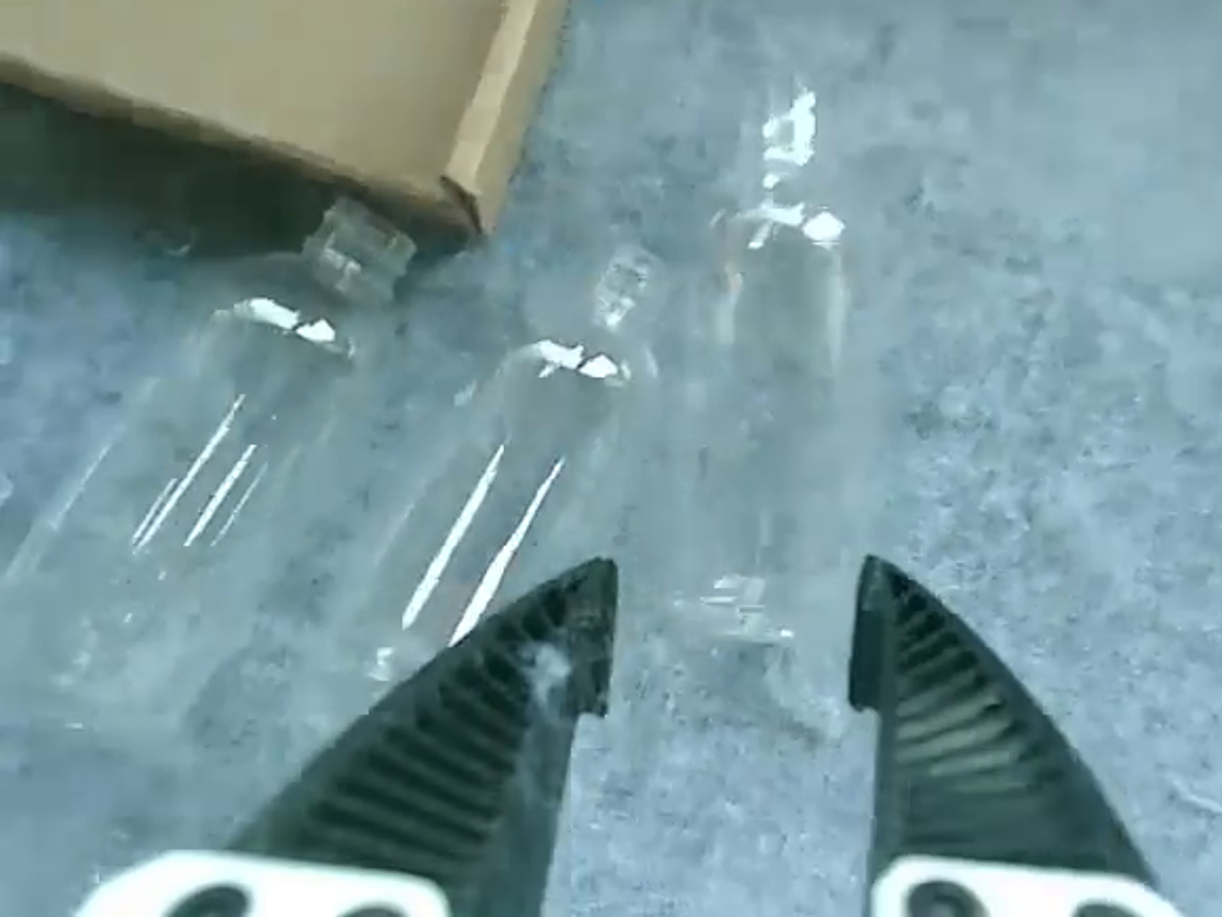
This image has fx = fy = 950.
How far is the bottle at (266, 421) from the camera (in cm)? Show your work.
Real span ~ 12.7 cm
Opposite edges: (36, 709), (410, 242)
Apparent span = sqrt((410 - 36)**2 + (709 - 242)**2) = 598 px
Distance from the camera = focal length * real span / apparent span = 950 * 12.7 / 598 = 20.2 cm
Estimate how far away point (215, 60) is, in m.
0.204
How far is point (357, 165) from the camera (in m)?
0.184
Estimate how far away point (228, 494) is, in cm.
20.5
